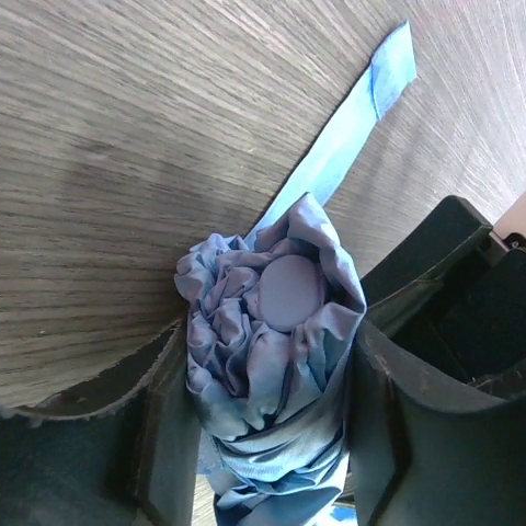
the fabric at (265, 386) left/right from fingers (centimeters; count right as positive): -0.1
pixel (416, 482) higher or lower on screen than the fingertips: lower
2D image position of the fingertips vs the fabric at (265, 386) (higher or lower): higher
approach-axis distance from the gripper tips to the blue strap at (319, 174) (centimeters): 6.7
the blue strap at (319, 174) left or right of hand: right
